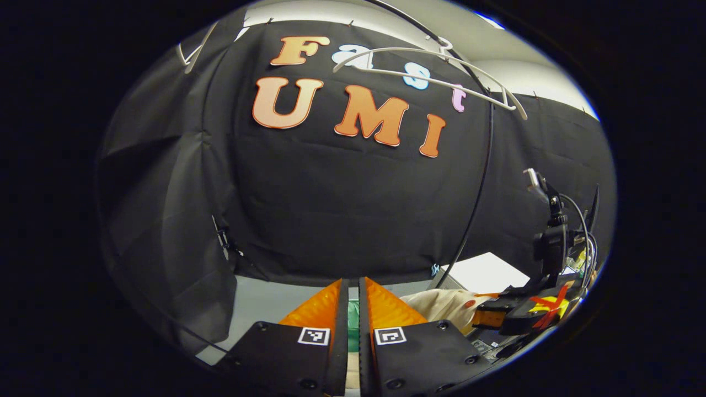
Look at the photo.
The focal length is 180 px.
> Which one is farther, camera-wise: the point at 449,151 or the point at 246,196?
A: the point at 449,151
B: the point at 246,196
A: the point at 449,151
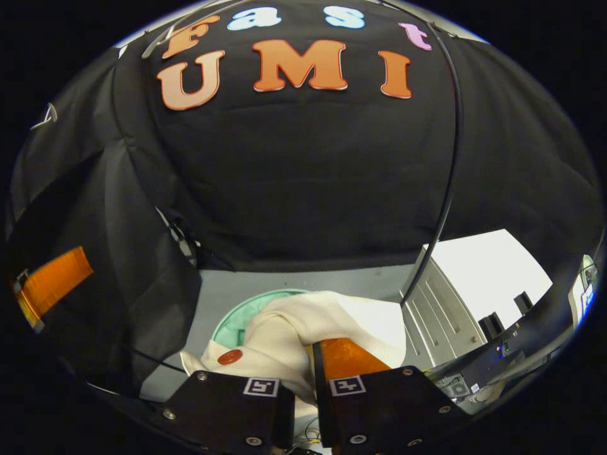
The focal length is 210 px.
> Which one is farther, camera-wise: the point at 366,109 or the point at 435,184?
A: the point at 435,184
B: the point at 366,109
A: the point at 435,184
